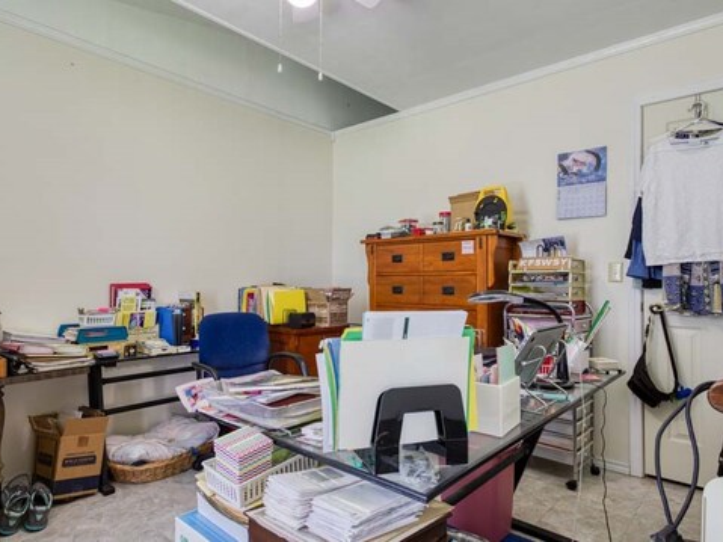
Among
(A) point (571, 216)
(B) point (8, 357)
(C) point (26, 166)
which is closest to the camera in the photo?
(B) point (8, 357)

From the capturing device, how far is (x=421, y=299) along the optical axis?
3.39 m

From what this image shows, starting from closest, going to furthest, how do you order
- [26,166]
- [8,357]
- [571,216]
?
[8,357] < [26,166] < [571,216]

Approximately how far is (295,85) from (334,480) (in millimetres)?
3834

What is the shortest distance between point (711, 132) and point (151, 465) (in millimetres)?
3797

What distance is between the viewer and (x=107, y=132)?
2.92 metres

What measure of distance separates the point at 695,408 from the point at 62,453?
3603 mm

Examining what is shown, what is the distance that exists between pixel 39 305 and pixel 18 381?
70 cm

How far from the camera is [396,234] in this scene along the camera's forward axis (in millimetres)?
3602

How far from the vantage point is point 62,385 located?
2.68 m

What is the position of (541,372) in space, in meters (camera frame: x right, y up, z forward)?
(0.77, -0.44, 1.95)

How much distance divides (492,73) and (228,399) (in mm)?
3036

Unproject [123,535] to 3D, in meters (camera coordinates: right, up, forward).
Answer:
(-1.14, -1.26, 2.05)

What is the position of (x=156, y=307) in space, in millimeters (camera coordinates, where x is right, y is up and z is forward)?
(-1455, -256, 3056)

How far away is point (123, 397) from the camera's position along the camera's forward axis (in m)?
2.98

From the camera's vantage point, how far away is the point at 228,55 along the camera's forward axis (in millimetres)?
3629

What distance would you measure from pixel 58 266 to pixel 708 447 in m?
4.06

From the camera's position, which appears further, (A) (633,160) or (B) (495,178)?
(B) (495,178)

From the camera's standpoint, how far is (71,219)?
108 inches

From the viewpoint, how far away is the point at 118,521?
7.09 feet

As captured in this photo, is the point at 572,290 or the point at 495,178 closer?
the point at 572,290

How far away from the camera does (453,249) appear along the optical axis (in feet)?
10.6

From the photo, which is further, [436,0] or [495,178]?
[495,178]
